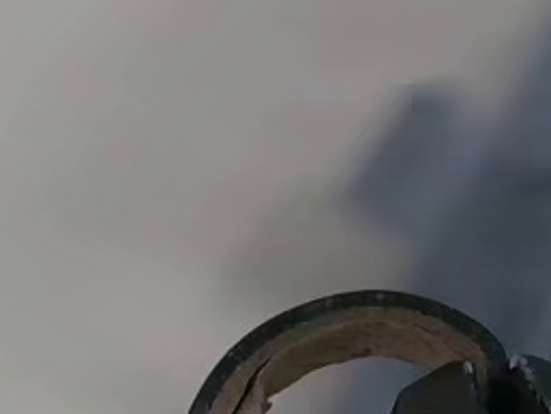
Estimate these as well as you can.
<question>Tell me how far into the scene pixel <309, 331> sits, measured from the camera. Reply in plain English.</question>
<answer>In this image, the depth of pixel <309, 331> is roughly 10.2 cm.</answer>
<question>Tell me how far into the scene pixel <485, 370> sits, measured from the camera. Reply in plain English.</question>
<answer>In this image, the depth of pixel <485, 370> is roughly 9.3 cm.</answer>
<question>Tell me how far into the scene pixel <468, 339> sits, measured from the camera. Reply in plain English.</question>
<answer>In this image, the depth of pixel <468, 339> is roughly 9.7 cm.</answer>
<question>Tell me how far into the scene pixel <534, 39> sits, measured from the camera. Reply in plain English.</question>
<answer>In this image, the depth of pixel <534, 39> is roughly 23.4 cm.</answer>
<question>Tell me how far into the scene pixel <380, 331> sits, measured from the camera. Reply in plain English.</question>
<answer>In this image, the depth of pixel <380, 331> is roughly 10.2 cm.</answer>
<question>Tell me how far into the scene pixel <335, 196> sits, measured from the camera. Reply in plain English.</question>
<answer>In this image, the depth of pixel <335, 196> is roughly 21.1 cm.</answer>
